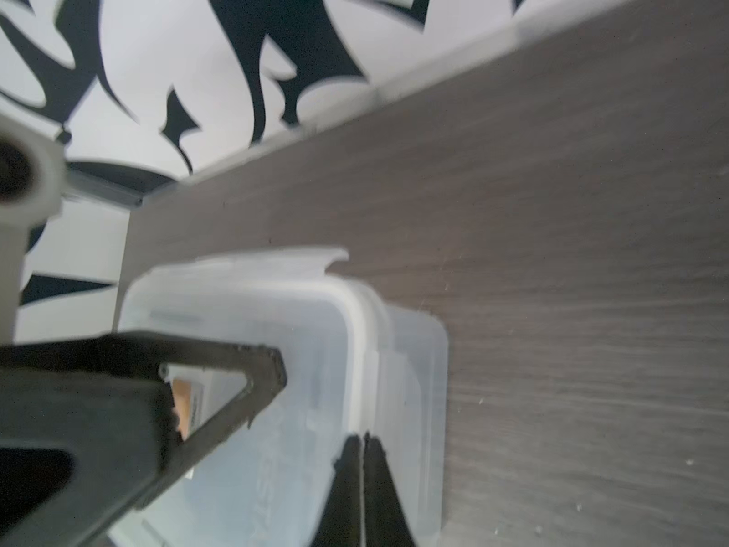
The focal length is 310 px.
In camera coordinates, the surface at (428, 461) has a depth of 18.0 centimetres.
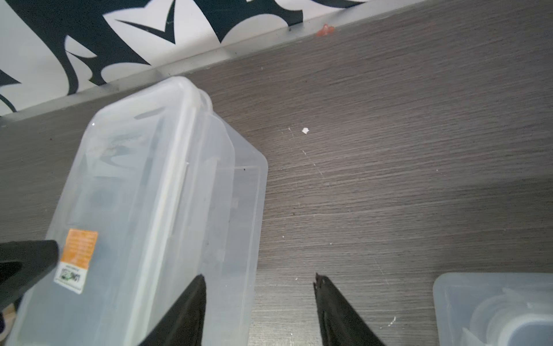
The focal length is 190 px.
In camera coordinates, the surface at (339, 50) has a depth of 24.3 centimetres.
